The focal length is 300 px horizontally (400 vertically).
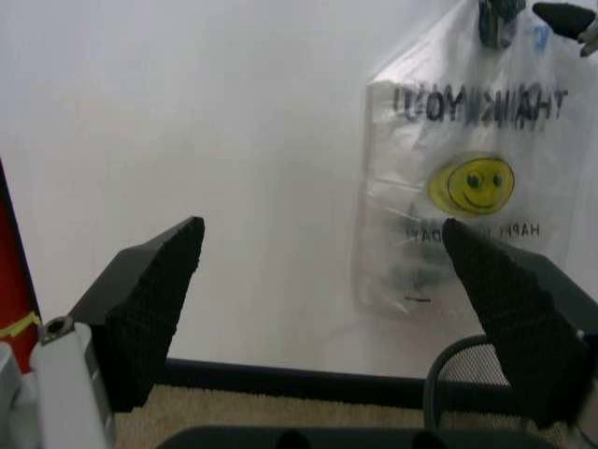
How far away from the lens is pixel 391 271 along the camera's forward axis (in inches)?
19.23

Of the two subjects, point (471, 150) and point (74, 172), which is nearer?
point (471, 150)

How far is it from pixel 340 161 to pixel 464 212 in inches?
7.62

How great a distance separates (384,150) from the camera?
45.8 centimetres

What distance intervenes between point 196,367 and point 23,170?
1.341 feet

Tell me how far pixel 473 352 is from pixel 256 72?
403 millimetres

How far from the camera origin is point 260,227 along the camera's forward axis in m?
0.528

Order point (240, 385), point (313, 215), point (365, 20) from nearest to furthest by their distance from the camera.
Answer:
1. point (365, 20)
2. point (313, 215)
3. point (240, 385)

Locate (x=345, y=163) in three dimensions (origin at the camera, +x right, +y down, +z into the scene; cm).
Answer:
(7.6, -7.6, 48.9)

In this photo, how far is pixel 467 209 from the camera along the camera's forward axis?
0.448 metres

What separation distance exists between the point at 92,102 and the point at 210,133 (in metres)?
0.198

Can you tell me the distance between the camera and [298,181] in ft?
1.646

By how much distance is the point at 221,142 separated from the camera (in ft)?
1.621

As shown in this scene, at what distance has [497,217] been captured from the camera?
45.5 cm

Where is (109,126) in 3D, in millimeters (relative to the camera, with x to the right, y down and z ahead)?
(-311, -123, 499)

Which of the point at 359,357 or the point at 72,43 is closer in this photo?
the point at 72,43

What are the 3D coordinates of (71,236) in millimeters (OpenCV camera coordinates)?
(-420, 14, 559)

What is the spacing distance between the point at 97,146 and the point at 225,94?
235mm

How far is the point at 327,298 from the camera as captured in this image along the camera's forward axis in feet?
1.822

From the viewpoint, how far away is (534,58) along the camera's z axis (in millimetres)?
417

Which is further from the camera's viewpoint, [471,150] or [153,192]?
[153,192]

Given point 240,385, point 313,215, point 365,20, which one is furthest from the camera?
point 240,385

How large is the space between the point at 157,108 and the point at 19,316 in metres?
0.459
